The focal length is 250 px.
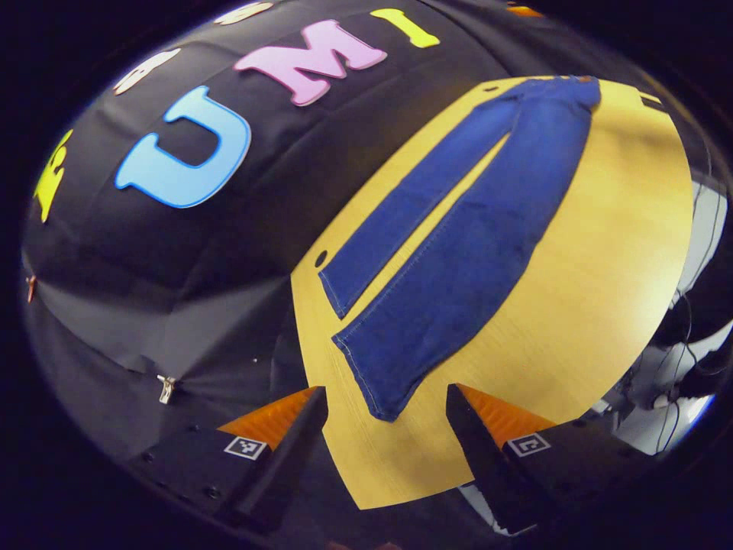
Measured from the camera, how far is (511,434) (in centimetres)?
6.8

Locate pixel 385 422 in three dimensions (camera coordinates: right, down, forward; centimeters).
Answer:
(2.0, 20.6, 25.1)

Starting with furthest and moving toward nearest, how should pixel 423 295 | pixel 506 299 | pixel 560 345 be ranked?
pixel 423 295, pixel 506 299, pixel 560 345

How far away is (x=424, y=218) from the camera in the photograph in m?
0.392

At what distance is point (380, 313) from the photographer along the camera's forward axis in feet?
1.156

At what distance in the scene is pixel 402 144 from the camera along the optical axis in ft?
2.083

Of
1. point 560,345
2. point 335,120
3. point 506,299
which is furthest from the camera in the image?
point 335,120

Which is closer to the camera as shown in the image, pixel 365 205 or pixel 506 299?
pixel 506 299

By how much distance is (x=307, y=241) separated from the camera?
712 mm

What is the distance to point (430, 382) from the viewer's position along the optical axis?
0.793ft

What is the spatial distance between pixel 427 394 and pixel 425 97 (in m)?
0.846

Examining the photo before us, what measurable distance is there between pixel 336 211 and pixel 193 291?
50.1 cm

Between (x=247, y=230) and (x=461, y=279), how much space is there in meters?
0.559

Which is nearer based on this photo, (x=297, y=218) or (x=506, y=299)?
(x=506, y=299)

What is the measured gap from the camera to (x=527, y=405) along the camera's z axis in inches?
5.89

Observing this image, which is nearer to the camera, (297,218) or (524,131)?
(524,131)

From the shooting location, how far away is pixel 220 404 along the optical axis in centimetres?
53.3

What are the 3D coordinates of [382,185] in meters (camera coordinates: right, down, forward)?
(0.037, -0.263, 0.592)

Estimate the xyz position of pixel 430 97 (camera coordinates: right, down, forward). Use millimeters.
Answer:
(184, -636, 553)

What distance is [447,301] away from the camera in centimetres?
27.9

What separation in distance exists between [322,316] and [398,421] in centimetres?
29.2

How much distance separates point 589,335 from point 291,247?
710 millimetres

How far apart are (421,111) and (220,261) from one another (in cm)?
77.6
